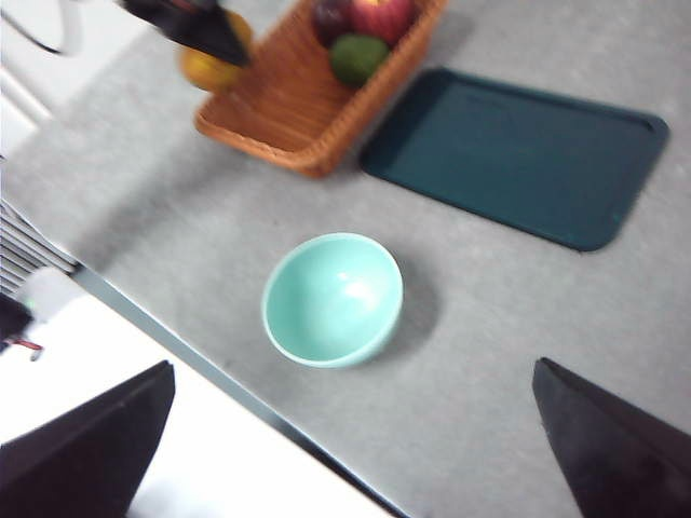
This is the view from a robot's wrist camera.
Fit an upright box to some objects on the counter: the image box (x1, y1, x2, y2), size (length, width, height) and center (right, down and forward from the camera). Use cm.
- mint green bowl: [262, 233, 403, 368], [11.6, 11.6, 6.0], [-0.7, 4.0, 42.2] cm

